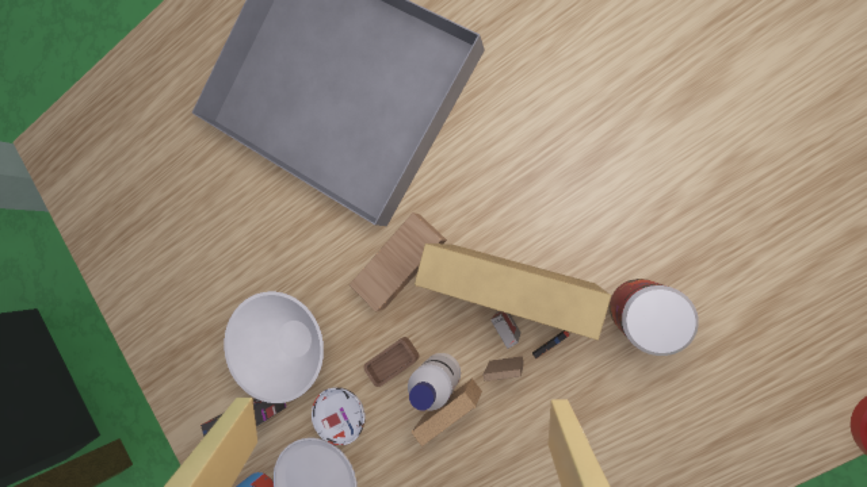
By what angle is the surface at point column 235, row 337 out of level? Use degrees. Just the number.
54

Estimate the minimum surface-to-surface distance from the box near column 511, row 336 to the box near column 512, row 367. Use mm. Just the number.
27

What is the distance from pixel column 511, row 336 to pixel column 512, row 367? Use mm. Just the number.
46

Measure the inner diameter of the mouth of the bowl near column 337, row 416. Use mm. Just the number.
78

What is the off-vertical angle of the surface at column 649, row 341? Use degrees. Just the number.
88

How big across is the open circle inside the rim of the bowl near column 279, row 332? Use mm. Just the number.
145

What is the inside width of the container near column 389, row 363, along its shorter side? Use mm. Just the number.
29

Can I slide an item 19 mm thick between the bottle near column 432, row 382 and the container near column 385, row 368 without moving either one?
no

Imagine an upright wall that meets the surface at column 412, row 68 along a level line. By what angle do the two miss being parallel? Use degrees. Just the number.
90

